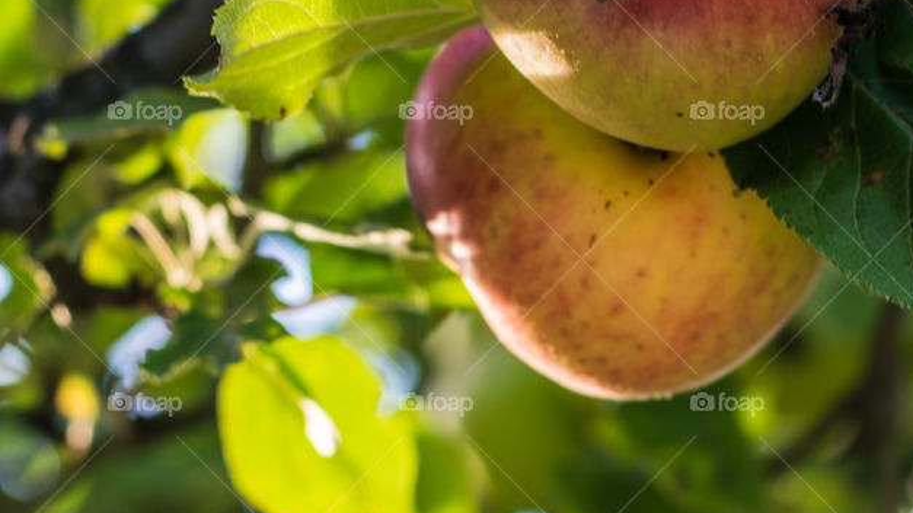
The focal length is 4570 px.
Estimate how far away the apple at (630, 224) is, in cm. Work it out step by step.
Opposite edges: (408, 109), (791, 318)
Real span ≈ 7.6 cm
Apparent span = sqrt((791 - 408)^2 + (318 - 109)^2) = 436 px
Depth = focal length * real span / apparent span = 4570 * 7.6 / 436 = 79.7 cm
